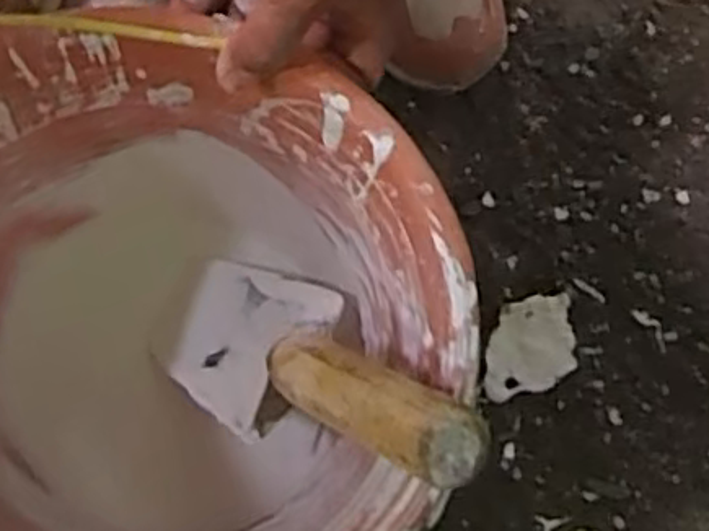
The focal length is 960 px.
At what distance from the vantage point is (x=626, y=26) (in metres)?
0.65

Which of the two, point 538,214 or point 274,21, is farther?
point 538,214

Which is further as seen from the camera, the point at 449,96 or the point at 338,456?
the point at 449,96

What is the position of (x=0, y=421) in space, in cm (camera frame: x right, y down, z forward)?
(-19.4, 8.5, 52.7)

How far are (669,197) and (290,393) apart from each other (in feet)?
1.04

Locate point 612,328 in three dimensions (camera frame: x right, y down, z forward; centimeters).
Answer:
(16.0, 3.9, 59.9)

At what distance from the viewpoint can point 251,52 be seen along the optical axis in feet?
1.35

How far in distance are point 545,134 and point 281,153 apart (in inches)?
8.36

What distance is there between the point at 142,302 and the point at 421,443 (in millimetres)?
289

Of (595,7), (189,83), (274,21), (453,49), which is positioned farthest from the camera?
(595,7)

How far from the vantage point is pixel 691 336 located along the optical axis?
1.963ft

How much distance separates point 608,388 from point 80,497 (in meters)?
0.32

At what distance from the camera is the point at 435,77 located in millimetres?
598

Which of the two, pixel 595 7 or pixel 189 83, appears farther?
pixel 595 7

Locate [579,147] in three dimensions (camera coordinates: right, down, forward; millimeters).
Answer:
(146, -77, 625)

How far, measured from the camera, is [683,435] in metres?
0.59

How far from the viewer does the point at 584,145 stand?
0.62 m

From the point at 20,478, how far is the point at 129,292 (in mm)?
126

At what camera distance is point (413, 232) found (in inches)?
16.97

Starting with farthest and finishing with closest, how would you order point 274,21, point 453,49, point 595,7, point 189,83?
point 595,7, point 453,49, point 189,83, point 274,21

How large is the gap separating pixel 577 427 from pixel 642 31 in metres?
0.27

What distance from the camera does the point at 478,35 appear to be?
1.951 feet

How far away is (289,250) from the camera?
601 millimetres
